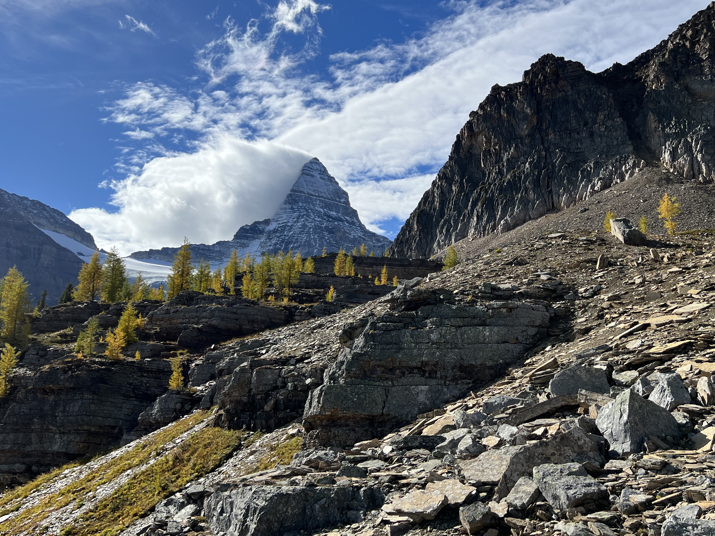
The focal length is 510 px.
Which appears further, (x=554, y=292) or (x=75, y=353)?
(x=75, y=353)

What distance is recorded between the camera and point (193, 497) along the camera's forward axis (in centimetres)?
2170

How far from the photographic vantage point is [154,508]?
92.2 ft

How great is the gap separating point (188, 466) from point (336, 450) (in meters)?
16.2

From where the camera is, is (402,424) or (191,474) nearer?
(402,424)

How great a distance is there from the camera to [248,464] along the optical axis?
28523 mm

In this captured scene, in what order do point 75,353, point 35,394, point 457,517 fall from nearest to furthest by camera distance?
1. point 457,517
2. point 35,394
3. point 75,353

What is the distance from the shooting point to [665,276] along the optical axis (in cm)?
2900

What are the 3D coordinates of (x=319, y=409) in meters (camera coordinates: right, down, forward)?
(-1.93, 7.18, 25.83)

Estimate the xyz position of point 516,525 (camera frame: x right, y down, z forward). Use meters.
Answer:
(3.30, 5.37, 10.88)

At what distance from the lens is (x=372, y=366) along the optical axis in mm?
26794

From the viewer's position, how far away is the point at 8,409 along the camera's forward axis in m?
62.0

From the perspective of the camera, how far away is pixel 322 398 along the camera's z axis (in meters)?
26.0

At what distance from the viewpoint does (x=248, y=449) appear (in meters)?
31.6

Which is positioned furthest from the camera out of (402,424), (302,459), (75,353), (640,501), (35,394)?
(75,353)

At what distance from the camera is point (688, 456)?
11924 millimetres

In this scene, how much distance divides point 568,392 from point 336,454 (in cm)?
895

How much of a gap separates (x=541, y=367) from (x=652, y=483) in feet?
41.2

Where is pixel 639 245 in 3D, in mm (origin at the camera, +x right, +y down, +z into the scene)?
(21485, -1732, 39517)

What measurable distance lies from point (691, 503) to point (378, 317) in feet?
69.9

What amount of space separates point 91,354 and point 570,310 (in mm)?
68166

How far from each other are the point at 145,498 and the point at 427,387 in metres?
19.1

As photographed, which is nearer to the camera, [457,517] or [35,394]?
[457,517]
